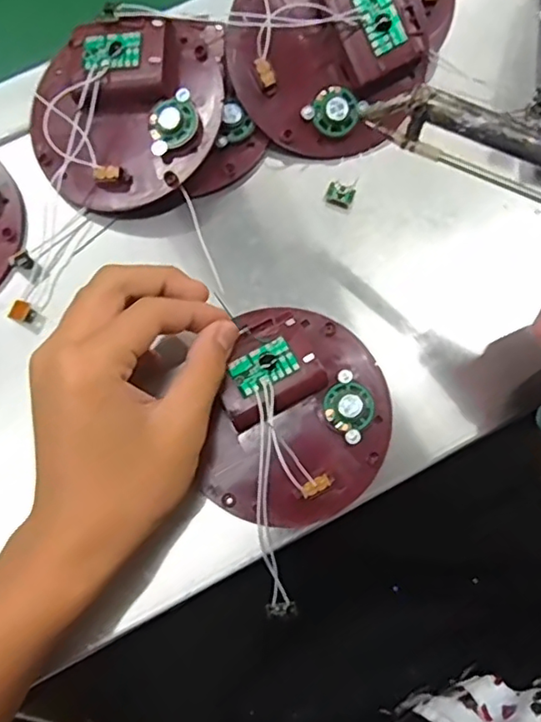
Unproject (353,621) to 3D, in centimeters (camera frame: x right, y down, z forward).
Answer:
(5.6, 17.6, 39.6)

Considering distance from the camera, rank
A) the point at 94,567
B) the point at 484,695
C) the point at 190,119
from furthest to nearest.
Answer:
1. the point at 190,119
2. the point at 484,695
3. the point at 94,567

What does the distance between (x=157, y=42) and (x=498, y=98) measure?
0.32m

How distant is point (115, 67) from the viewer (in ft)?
1.12

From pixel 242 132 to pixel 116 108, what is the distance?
0.08 metres

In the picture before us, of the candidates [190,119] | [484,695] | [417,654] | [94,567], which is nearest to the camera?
[94,567]

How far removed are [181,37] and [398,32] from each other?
0.420 ft

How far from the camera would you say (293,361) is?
0.32 meters

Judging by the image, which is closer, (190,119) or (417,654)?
(190,119)

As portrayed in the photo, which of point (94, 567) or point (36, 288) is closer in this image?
point (94, 567)

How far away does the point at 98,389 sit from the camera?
0.25 meters

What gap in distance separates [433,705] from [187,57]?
385mm

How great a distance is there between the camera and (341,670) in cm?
37.5

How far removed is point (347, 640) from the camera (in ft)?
1.27

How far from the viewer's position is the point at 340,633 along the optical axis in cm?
38.9

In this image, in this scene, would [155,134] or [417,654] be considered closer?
[155,134]

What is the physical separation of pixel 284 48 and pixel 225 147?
0.07m

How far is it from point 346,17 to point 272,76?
2.05 inches

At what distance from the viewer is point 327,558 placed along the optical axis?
1.347 feet

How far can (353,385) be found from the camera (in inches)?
13.20

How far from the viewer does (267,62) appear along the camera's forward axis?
350 millimetres

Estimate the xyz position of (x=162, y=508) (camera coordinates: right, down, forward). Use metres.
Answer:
(-0.049, 0.067, 0.263)

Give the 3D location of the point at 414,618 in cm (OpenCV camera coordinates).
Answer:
(9.9, 17.7, 40.5)
